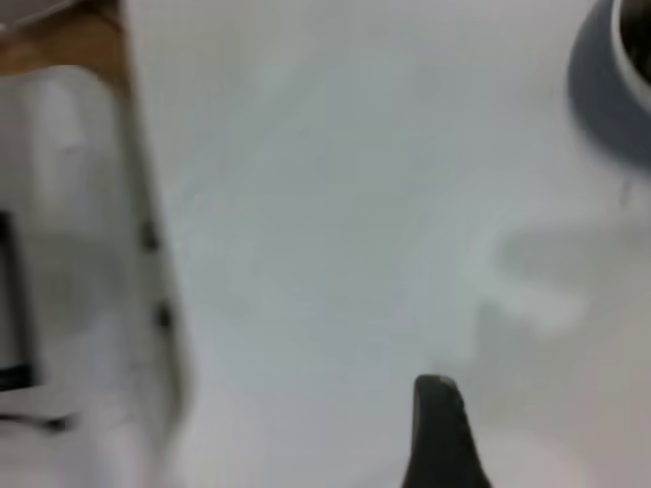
Q1. Quick one: the point at 643,369 nearer the lens than the point at 58,151?
a. No
b. Yes
A1. b. Yes

Q2. Which is closer to where the photo was taken from, the point at 263,344 or the point at 60,416?
a. the point at 60,416
b. the point at 263,344
A2. b. the point at 263,344

Q3. Report the depth value at the point at 37,155.
a. 0.246 meters
b. 0.389 meters
c. 0.616 meters
A3. b. 0.389 meters

Q4. In terms of depth, which comes first from the camera: the point at 222,269 or the point at 618,161?
a. the point at 222,269
b. the point at 618,161
A4. b. the point at 618,161

Q5. dist the point at 618,161 to the point at 263,344?
a. 0.197 meters
b. 0.305 meters
A5. a. 0.197 meters

